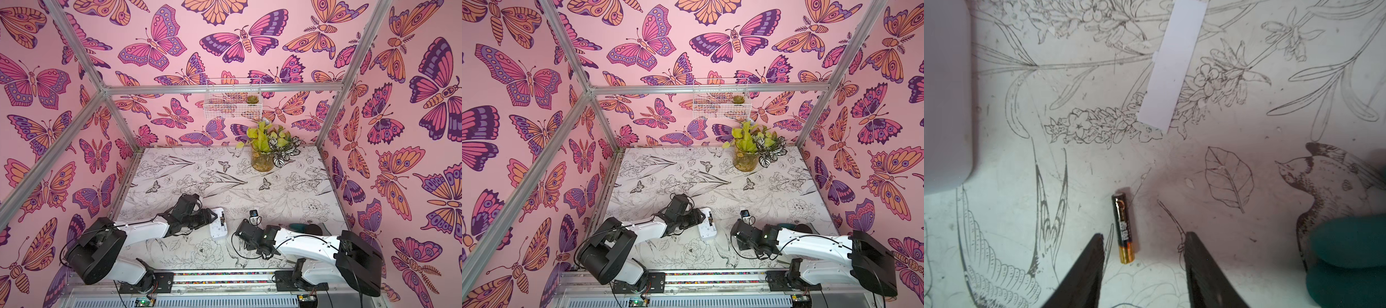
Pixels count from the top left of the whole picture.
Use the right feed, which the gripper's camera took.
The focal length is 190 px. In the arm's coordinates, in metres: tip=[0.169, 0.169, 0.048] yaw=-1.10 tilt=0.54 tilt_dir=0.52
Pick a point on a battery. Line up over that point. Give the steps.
Battery: at (1124, 228)
Where the gripper would land: (1146, 216)
Error right in the image ≈ -0.015 m
Error up in the image ≈ -0.005 m
Image right, in the arm's axes = (cos(yaw), sin(yaw)) = (cos(-1.10), sin(-1.10)) = (0.454, -0.891)
Image up, in the arm's axes = (-sin(yaw), cos(yaw)) = (0.891, 0.454)
Move = error right × image right + error up × image up = -0.015 × (0.454, -0.891) + (-0.005) × (0.891, 0.454) = (-0.011, 0.011) m
New position = tip + move = (0.169, 0.169) + (-0.011, 0.011) = (0.158, 0.180) m
Length of the move = √((-0.011)² + 0.011²) = 0.016 m
Lined up already (within 0.02 m)? 0.016 < 0.02, so yes
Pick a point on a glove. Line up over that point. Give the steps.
Glove: at (1358, 248)
Where the gripper would land: (1146, 216)
Error right in the image ≈ 0.133 m
Error up in the image ≈ -0.012 m
Image right, in the arm's axes = (cos(yaw), sin(yaw)) = (cos(-1.10), sin(-1.10)) = (0.454, -0.891)
Image up, in the arm's axes = (-sin(yaw), cos(yaw)) = (0.891, 0.454)
Move = error right × image right + error up × image up = 0.133 × (0.454, -0.891) + (-0.012) × (0.891, 0.454) = (0.050, -0.124) m
New position = tip + move = (0.169, 0.169) + (0.050, -0.124) = (0.219, 0.045) m
Length of the move = √(0.050² + (-0.124)²) = 0.134 m
Lined up already (within 0.02 m)? 0.134 ≥ 0.02, so no
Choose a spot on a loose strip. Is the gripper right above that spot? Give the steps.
Loose strip: at (1173, 63)
Where the gripper would land: (1146, 216)
Error right in the image ≈ 0.020 m
Error up in the image ≈ 0.105 m
Image right, in the arm's axes = (cos(yaw), sin(yaw)) = (cos(-1.10), sin(-1.10)) = (0.454, -0.891)
Image up, in the arm's axes = (-sin(yaw), cos(yaw)) = (0.891, 0.454)
Move = error right × image right + error up × image up = 0.020 × (0.454, -0.891) + 0.105 × (0.891, 0.454) = (0.103, 0.030) m
New position = tip + move = (0.169, 0.169) + (0.103, 0.030) = (0.272, 0.199) m
Length of the move = √(0.103² + 0.030²) = 0.107 m
Lined up (within 0.02 m)? 0.107 ≥ 0.02, so no
